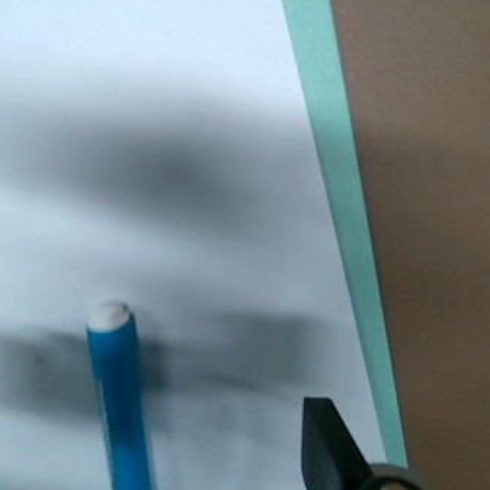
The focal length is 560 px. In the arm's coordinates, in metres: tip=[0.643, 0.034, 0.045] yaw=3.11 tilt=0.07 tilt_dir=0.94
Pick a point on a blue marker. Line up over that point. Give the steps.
Blue marker: at (109, 330)
Where the gripper would land: (154, 345)
Gap right in the image ≈ -0.014 m
Gap up in the image ≈ 0.011 m
Image right, in the arm's axes = (cos(yaw), sin(yaw)) = (cos(3.11), sin(3.11)) = (-1.000, 0.032)
Image up, in the arm's axes = (-sin(yaw), cos(yaw)) = (-0.032, -1.000)
Move = gap right * image right + gap up * image up = -0.014 * (-1.000, 0.032) + 0.011 * (-0.032, -1.000) = (0.014, -0.011) m
Target = tip + move = (0.643, 0.034) + (0.014, -0.011) = (0.657, 0.023) m
Distance to move = sqrt(0.014^2 + (-0.011)^2) = 0.018 m
Already lined up (within 0.02 m)? 0.018 < 0.02, so yes
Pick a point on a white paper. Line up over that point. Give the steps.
White paper: at (9, 108)
Where the gripper would land: (154, 345)
Gap right in the image ≈ -0.049 m
Gap up in the image ≈ 0.088 m
Image right, in the arm's axes = (cos(yaw), sin(yaw)) = (cos(3.11), sin(3.11)) = (-1.000, 0.032)
Image up, in the arm's axes = (-sin(yaw), cos(yaw)) = (-0.032, -1.000)
Move = gap right * image right + gap up * image up = -0.049 * (-1.000, 0.032) + 0.088 * (-0.032, -1.000) = (0.046, -0.090) m
Target = tip + move = (0.643, 0.034) + (0.046, -0.090) = (0.689, -0.056) m
Distance to move = sqrt(0.046^2 + (-0.090)^2) = 0.101 m
Already lined up (within 0.02 m)? 0.101 >= 0.02, so no
